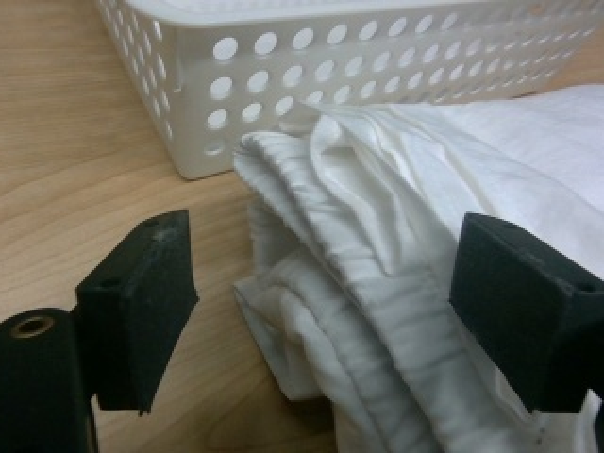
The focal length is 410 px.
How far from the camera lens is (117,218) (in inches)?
6.51

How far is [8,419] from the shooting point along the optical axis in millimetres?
45

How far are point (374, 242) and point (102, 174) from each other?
13.3 cm

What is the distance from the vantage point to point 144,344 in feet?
0.22

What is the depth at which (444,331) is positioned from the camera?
0.09m

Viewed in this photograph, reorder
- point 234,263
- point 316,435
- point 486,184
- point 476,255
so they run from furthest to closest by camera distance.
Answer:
point 234,263
point 316,435
point 486,184
point 476,255

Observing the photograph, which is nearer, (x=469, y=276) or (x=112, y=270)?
(x=112, y=270)

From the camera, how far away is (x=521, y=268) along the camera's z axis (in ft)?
0.25

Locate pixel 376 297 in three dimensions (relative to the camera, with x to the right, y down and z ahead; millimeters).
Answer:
(17, 16, 92)

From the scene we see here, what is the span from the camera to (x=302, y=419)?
0.14m

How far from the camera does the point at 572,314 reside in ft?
0.22

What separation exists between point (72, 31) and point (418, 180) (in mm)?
220

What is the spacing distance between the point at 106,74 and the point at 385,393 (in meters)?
0.21

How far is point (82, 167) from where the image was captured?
0.573ft

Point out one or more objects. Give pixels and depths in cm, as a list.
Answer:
- basket [340,65]: 16.6 cm

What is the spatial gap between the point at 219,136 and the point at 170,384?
0.313ft

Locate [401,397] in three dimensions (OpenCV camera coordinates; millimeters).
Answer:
(21, 36, 87)

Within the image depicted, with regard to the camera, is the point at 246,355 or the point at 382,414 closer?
the point at 382,414
